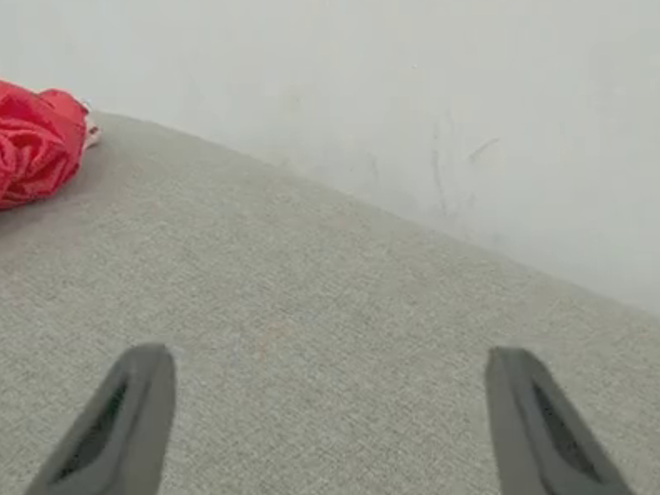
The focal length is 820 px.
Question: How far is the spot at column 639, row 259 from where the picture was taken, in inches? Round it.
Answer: About 20 inches

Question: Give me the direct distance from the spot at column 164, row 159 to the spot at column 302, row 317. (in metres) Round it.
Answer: About 0.22 metres

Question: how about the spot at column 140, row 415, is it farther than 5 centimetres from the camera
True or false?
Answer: True

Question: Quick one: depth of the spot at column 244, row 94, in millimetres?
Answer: About 711 millimetres

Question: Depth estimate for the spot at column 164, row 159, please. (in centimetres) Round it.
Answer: About 52 centimetres

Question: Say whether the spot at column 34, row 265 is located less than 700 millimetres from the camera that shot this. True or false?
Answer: True

